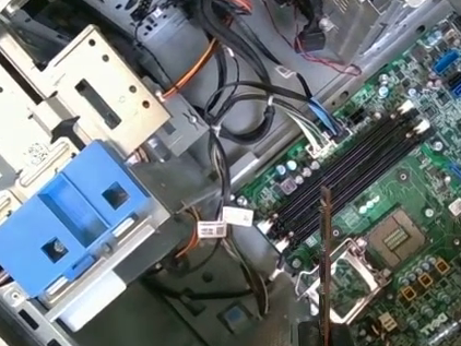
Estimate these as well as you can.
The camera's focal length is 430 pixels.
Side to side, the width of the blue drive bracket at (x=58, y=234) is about 44 mm.
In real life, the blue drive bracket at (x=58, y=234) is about 83 mm long.
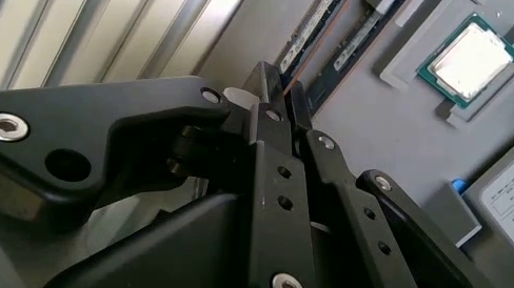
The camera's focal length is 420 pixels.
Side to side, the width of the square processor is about 36 mm.
